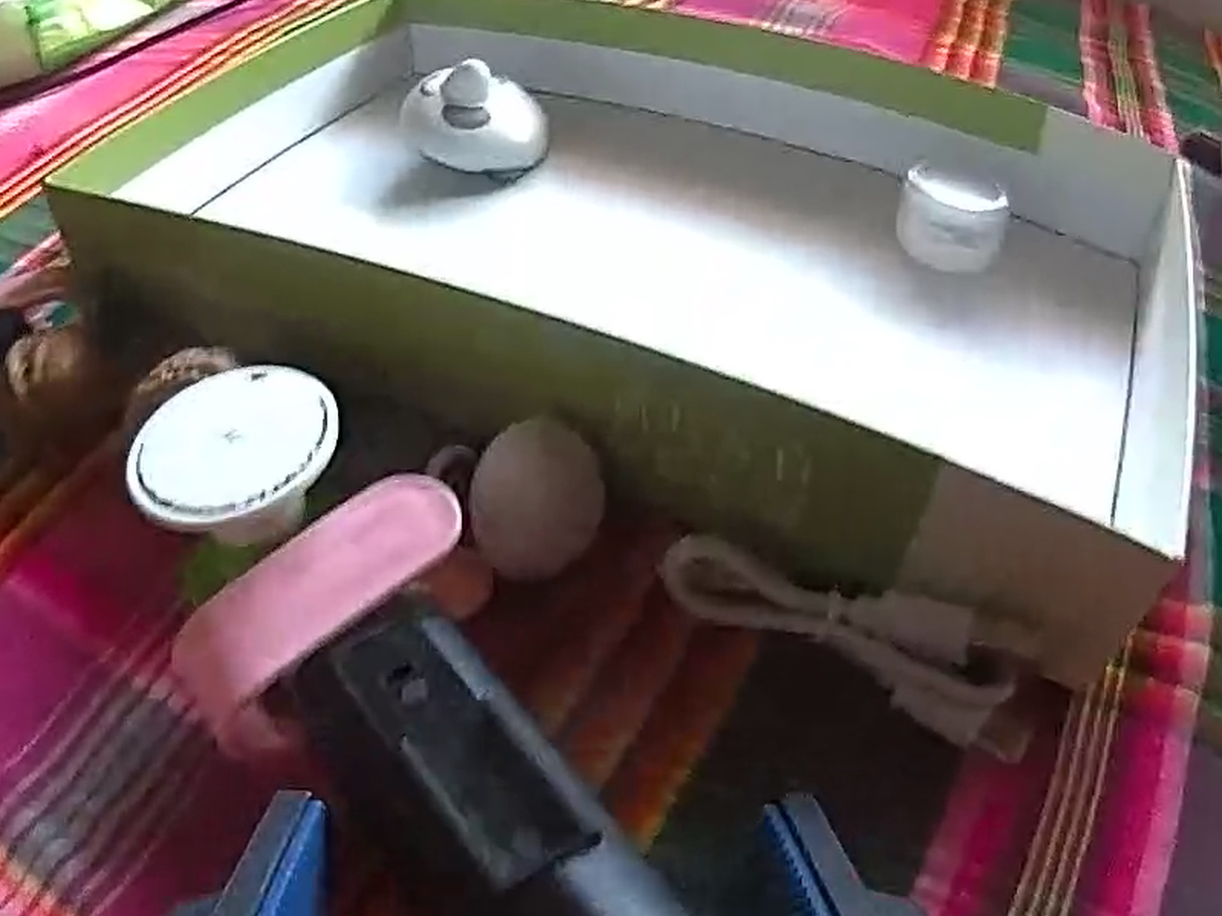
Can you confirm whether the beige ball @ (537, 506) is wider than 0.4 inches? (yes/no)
Yes.
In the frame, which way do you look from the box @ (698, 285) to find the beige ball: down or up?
Down.
